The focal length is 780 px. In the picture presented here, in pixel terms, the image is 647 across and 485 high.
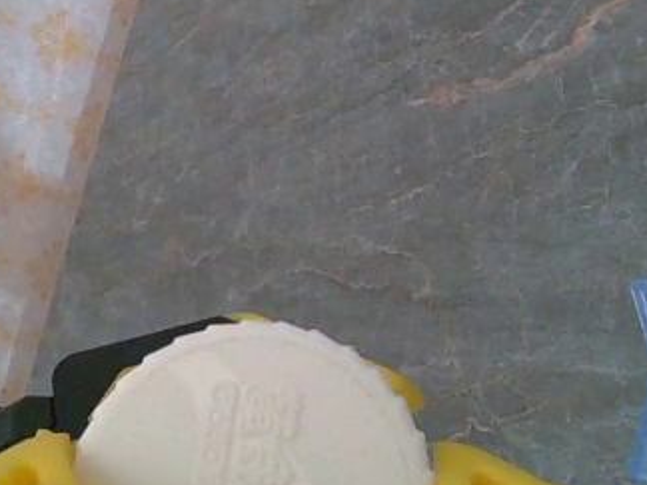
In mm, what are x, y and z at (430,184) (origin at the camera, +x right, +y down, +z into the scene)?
(53, -30, 397)

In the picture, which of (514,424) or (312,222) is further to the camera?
(312,222)

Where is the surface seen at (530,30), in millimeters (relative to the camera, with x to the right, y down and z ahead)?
(98, -101, 371)

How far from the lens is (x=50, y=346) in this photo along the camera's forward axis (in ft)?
2.160

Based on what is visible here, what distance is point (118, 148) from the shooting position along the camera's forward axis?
64.7cm

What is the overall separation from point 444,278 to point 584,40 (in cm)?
12.5

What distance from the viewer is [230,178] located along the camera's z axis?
0.521 meters

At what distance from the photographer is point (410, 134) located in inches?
16.26

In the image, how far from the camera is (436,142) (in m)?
0.400

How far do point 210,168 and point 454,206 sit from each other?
0.709ft

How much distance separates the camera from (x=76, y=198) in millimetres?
760

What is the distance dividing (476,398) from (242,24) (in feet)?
1.061

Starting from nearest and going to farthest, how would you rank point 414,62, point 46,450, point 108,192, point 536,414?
1. point 46,450
2. point 536,414
3. point 414,62
4. point 108,192

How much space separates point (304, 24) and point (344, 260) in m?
0.167

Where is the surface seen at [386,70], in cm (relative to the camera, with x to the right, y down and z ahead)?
(3.5, -9.6, 43.5)

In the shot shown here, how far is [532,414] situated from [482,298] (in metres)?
0.056

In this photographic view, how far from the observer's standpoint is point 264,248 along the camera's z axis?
0.481 meters

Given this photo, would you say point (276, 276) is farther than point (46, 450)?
Yes

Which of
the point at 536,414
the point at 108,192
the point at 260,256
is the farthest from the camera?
the point at 108,192

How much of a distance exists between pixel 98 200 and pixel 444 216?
367 millimetres

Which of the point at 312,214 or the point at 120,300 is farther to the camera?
the point at 120,300

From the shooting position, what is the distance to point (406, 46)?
429 mm

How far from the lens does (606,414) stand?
0.311 metres
